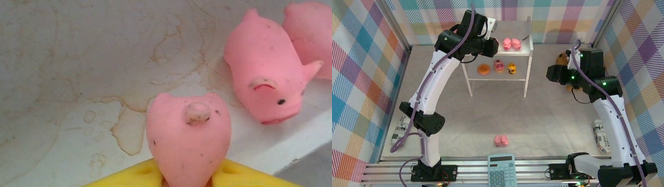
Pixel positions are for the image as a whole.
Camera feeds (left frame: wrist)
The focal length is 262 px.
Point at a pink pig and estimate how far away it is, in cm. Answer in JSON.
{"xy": [188, 144], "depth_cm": 7.3}
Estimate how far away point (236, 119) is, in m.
0.12
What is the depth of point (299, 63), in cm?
10.8
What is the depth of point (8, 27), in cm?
12.0
